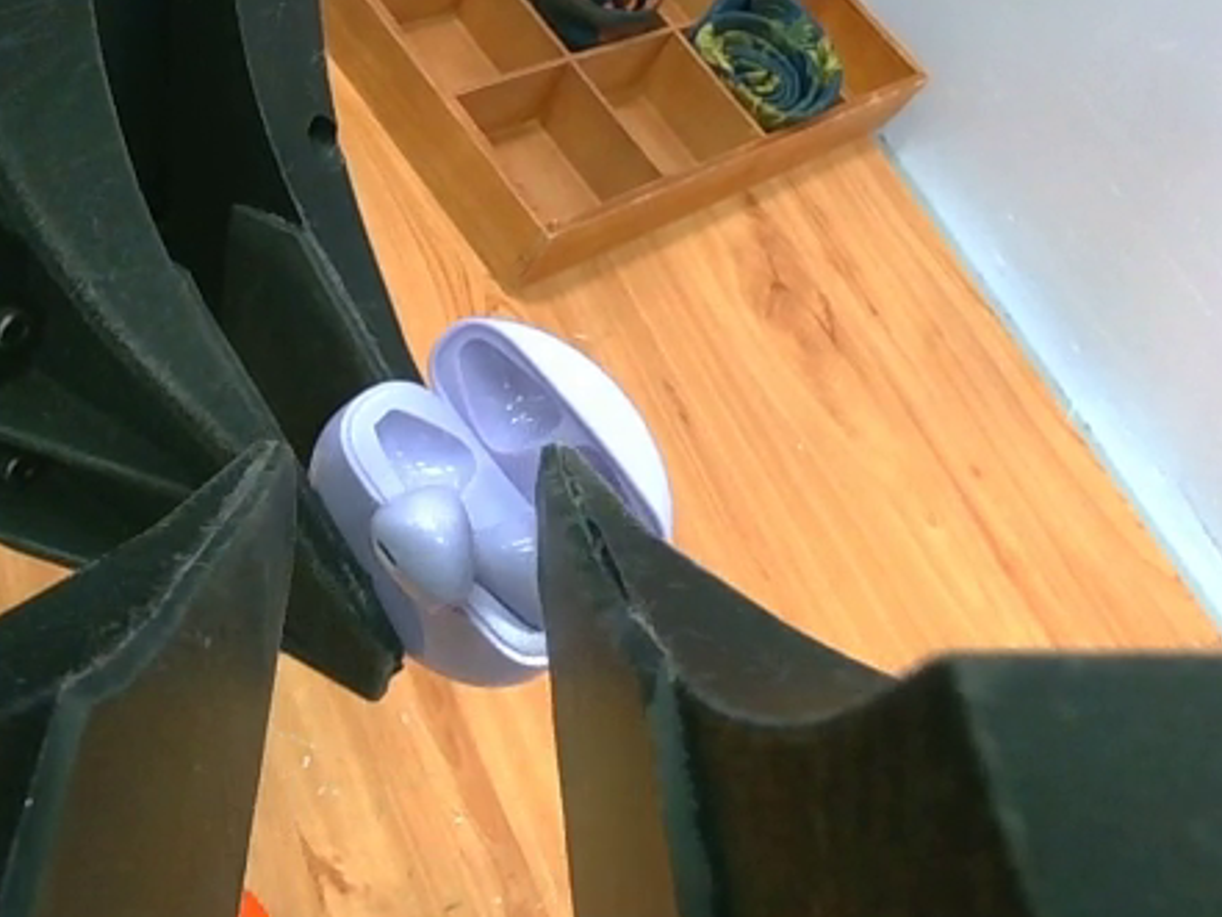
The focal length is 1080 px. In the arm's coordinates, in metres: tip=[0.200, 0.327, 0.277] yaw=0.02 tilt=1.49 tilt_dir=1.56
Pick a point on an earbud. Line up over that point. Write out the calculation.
Earbud: pixel (422, 530)
Going straight down, the gripper lands at: (397, 493)
Gap right in the picture ~ 0.003 m
Gap up in the picture ~ -0.006 m
Picture right, in the arm's axes = (cos(yaw), sin(yaw)) = (cos(0.02), sin(0.02)) = (1.000, 0.020)
Picture up, in the arm's axes = (-sin(yaw), cos(yaw)) = (-0.020, 1.000)
Move = gap right * picture right + gap up * picture up = 0.003 * (1.000, 0.020) + (-0.006) * (-0.020, 1.000) = (0.003, -0.006) m
New position = tip + move = (0.200, 0.327) + (0.003, -0.006) = (0.203, 0.321) m
Length of the move = sqrt(0.003**2 + (-0.006)**2) = 0.007 m
Lined up already (within 0.02 m)? 0.007 < 0.02, so yes
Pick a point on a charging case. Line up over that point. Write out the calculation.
Charging case: pixel (514, 392)
Going straight down, the gripper lands at: (397, 493)
Gap right in the picture ~ 0.014 m
Gap up in the picture ~ 0.016 m
Picture right, in the arm's axes = (cos(yaw), sin(yaw)) = (cos(0.02), sin(0.02)) = (1.000, 0.020)
Picture up, in the arm's axes = (-sin(yaw), cos(yaw)) = (-0.020, 1.000)
Move = gap right * picture right + gap up * picture up = 0.014 * (1.000, 0.020) + 0.016 * (-0.020, 1.000) = (0.014, 0.016) m
New position = tip + move = (0.200, 0.327) + (0.014, 0.016) = (0.214, 0.343) m
Length of the move = sqrt(0.014**2 + 0.016**2) = 0.021 m
Lined up already (within 0.02 m)? 0.021 >= 0.02, so no
